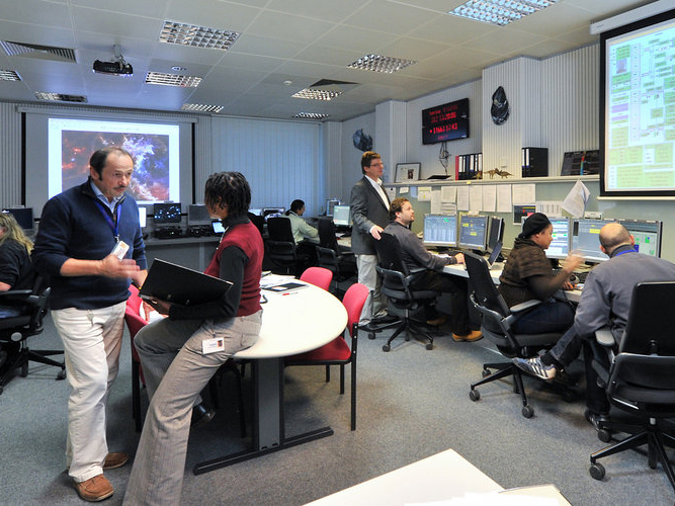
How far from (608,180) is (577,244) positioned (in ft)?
1.81

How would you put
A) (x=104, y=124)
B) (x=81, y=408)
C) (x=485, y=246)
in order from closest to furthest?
(x=81, y=408) < (x=485, y=246) < (x=104, y=124)

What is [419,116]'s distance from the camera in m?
6.34

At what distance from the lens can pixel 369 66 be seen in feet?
16.5

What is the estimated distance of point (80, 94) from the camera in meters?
6.21

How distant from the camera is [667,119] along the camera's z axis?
3237mm

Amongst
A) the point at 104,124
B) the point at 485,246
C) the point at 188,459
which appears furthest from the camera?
the point at 104,124

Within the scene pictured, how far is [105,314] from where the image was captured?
6.50 ft

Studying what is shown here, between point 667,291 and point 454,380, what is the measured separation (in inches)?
65.2

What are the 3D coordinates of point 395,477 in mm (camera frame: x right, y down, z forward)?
(114, 448, 928)

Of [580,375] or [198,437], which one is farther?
[580,375]

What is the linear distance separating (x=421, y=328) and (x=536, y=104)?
2.51 metres

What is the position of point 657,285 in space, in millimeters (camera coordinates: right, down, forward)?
(1266, 130, 1867)

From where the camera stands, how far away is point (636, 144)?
345 centimetres

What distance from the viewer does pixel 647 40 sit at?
334 cm

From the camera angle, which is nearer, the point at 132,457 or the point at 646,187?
the point at 132,457

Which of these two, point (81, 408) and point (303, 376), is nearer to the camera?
point (81, 408)

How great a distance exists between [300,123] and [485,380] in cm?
657

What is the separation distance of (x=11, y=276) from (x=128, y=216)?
153 cm

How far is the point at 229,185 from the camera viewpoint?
1.80m

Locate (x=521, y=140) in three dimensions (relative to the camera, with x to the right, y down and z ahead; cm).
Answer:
(180, -111, 458)

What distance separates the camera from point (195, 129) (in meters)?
7.69

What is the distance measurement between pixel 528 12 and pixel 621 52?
0.75 metres
